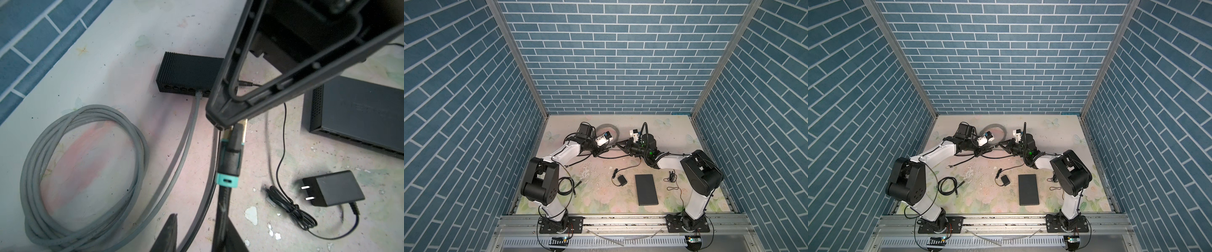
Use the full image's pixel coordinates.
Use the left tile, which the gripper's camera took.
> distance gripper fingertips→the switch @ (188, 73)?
About 21.8 centimeters
